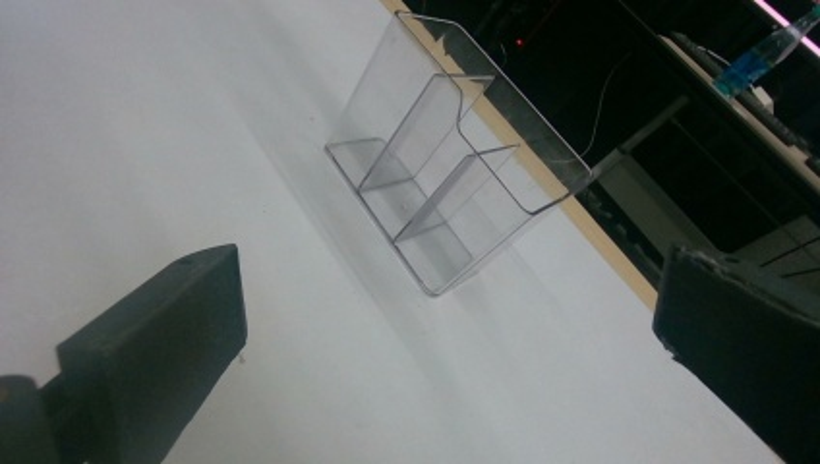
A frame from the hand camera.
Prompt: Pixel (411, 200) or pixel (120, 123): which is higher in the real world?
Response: Pixel (411, 200)

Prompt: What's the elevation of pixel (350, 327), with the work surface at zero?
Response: 0.0 inches

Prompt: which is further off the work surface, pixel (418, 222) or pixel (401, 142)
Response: Pixel (401, 142)

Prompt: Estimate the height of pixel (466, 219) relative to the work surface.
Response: 2.2 inches

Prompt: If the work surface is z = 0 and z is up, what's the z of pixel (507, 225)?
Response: 2.9 inches

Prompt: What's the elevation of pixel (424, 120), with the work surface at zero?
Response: 2.9 inches

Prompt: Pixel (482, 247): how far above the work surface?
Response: 2.1 inches

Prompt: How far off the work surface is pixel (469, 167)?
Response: 3.1 inches

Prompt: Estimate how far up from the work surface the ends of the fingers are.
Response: 4.3 inches

